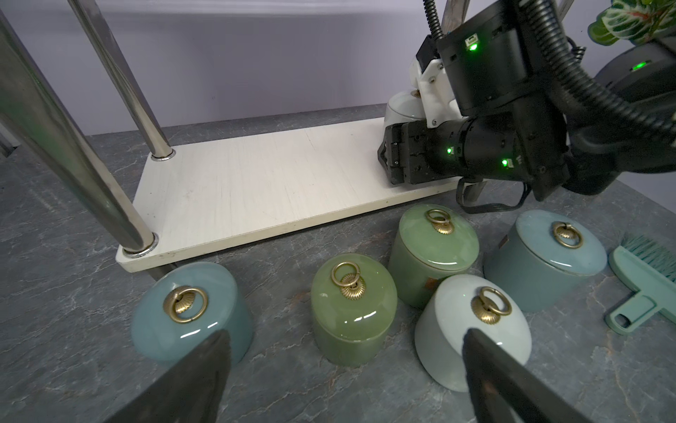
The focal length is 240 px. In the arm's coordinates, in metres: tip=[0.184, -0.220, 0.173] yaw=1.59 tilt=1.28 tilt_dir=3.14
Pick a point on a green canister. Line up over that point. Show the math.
Green canister: pixel (353, 294)
Spot straight below the gripper: (327, 415)
Error right in the image ≈ 0.015 m
Error up in the image ≈ 0.059 m
Image right, in the arm's axes = (cos(yaw), sin(yaw)) = (cos(1.59), sin(1.59)) = (-0.019, 1.000)
Image up, in the arm's axes = (-sin(yaw), cos(yaw)) = (-1.000, -0.019)
Move = error right * image right + error up * image up = 0.015 * (-0.019, 1.000) + 0.059 * (-1.000, -0.019) = (-0.059, 0.014) m
Goal = tip + move = (0.184, -0.220) + (-0.059, 0.014) = (0.125, -0.206) m
Distance to move = sqrt((-0.059)^2 + 0.014^2) = 0.061 m
Lined up before moving (within 0.02 m)? 0.061 >= 0.02, so no
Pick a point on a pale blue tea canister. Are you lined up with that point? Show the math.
Pale blue tea canister: pixel (193, 303)
Spot straight below the gripper: (327, 415)
Error right in the image ≈ -0.107 m
Error up in the image ≈ 0.051 m
Image right, in the arm's axes = (cos(yaw), sin(yaw)) = (cos(1.59), sin(1.59)) = (-0.019, 1.000)
Image up, in the arm's axes = (-sin(yaw), cos(yaw)) = (-1.000, -0.019)
Move = error right * image right + error up * image up = -0.107 * (-0.019, 1.000) + 0.051 * (-1.000, -0.019) = (-0.049, -0.108) m
Goal = tip + move = (0.184, -0.220) + (-0.049, -0.108) = (0.135, -0.328) m
Distance to move = sqrt((-0.049)^2 + (-0.108)^2) = 0.119 m
Lined up (within 0.02 m)? 0.119 >= 0.02, so no
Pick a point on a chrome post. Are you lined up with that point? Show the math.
Chrome post: pixel (125, 87)
Spot straight below the gripper: (327, 415)
Error right in the image ≈ -0.250 m
Error up in the image ≈ 0.257 m
Image right, in the arm's axes = (cos(yaw), sin(yaw)) = (cos(1.59), sin(1.59)) = (-0.019, 1.000)
Image up, in the arm's axes = (-sin(yaw), cos(yaw)) = (-1.000, -0.019)
Move = error right * image right + error up * image up = -0.250 * (-0.019, 1.000) + 0.257 * (-1.000, -0.019) = (-0.252, -0.255) m
Goal = tip + move = (0.184, -0.220) + (-0.252, -0.255) = (-0.068, -0.475) m
Distance to move = sqrt((-0.252)^2 + (-0.255)^2) = 0.359 m
Lined up (within 0.02 m)? 0.359 >= 0.02, so no
